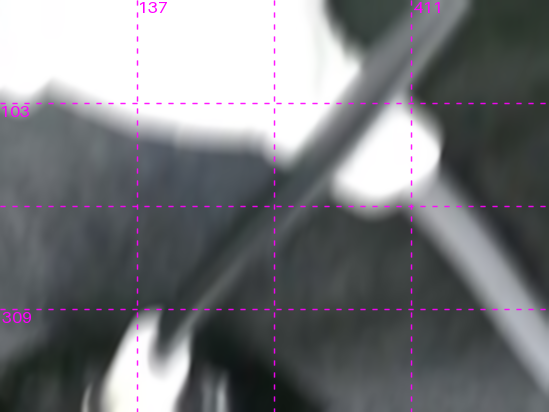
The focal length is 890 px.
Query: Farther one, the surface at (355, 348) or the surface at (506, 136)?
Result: The surface at (355, 348)
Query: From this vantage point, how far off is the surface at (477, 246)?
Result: ~9.8 centimetres
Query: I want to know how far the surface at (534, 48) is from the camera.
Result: ~8.3 centimetres
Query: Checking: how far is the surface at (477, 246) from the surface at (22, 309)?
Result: ~5.7 centimetres
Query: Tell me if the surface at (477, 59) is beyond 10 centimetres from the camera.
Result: No
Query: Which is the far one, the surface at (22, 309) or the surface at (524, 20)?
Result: The surface at (22, 309)
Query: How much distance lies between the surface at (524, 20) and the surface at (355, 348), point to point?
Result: ~5.3 centimetres
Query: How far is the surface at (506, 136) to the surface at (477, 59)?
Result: ~1.1 centimetres
